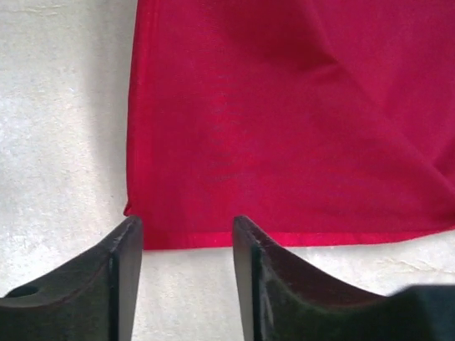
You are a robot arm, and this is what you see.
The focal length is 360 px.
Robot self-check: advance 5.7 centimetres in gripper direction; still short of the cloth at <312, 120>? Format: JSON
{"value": true}
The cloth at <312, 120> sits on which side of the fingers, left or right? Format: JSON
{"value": "right"}
